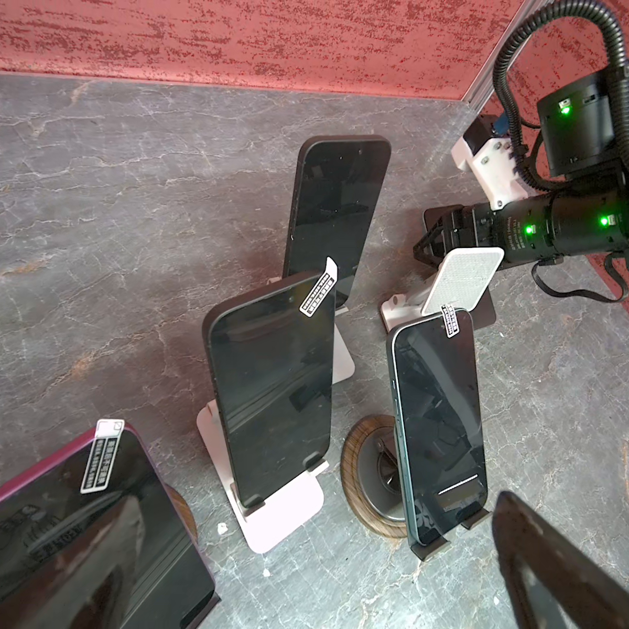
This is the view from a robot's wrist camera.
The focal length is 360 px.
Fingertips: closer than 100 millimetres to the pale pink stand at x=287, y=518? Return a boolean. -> false
